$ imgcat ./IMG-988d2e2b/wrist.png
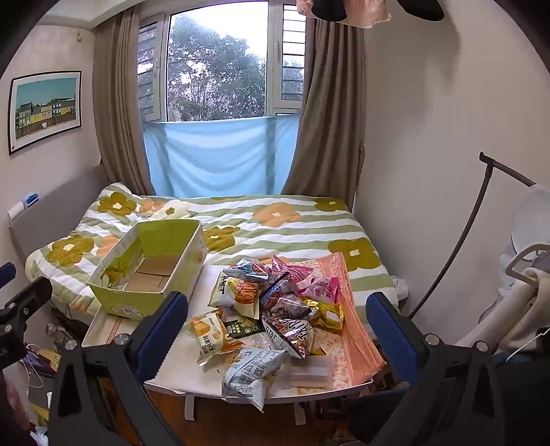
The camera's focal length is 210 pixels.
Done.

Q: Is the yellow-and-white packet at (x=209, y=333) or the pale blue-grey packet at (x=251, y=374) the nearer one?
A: pale blue-grey packet
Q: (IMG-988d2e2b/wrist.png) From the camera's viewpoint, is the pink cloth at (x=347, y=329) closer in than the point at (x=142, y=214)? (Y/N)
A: Y.
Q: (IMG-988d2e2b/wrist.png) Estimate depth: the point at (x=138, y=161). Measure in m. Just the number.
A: 1.379
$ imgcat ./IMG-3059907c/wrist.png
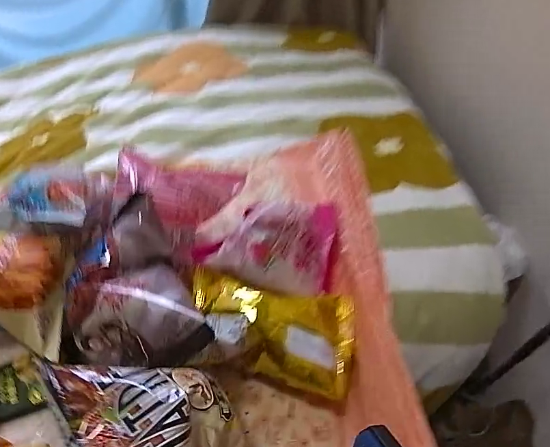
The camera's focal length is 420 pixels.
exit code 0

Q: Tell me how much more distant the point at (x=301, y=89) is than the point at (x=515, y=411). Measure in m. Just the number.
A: 0.241
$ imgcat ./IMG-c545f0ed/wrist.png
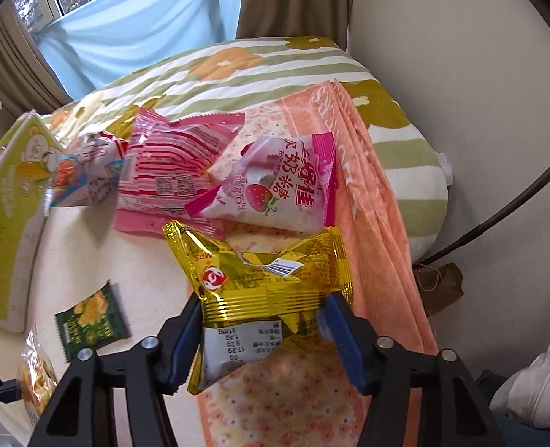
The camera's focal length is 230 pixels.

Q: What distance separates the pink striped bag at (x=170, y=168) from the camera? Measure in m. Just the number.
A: 0.152
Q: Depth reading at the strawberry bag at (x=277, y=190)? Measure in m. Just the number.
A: 0.161
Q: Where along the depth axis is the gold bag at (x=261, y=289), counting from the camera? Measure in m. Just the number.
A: 0.102
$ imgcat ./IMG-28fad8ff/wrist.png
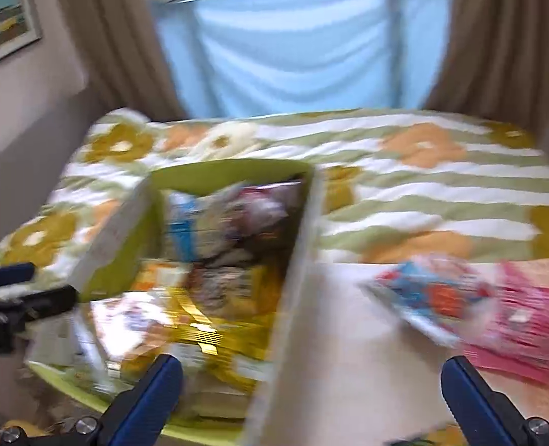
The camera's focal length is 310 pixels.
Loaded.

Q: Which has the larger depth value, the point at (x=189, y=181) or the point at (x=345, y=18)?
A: point at (x=345, y=18)
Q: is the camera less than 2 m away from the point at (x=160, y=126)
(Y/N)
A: Y.
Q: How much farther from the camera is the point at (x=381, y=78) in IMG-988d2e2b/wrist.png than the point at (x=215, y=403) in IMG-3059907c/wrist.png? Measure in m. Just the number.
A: 0.750
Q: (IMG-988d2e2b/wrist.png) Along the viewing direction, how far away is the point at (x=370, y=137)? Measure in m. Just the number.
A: 1.286
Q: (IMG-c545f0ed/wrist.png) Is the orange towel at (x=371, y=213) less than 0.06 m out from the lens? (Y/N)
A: N.
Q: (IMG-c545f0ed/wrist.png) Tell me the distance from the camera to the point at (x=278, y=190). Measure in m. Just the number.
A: 0.162
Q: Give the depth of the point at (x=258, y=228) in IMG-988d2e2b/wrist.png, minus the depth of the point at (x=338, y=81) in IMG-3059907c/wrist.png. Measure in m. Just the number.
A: 0.206
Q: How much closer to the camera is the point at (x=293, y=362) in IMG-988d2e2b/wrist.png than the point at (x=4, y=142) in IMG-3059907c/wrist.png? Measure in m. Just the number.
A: 0.475
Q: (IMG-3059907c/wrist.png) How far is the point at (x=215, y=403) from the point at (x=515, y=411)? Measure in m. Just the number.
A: 0.743
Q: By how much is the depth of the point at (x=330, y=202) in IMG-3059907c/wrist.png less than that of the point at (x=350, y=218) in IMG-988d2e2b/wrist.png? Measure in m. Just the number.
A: 0.877
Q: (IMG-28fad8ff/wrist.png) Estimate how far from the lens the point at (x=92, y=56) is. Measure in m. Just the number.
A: 1.171
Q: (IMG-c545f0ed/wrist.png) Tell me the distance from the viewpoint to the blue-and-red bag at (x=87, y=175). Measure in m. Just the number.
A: 0.163
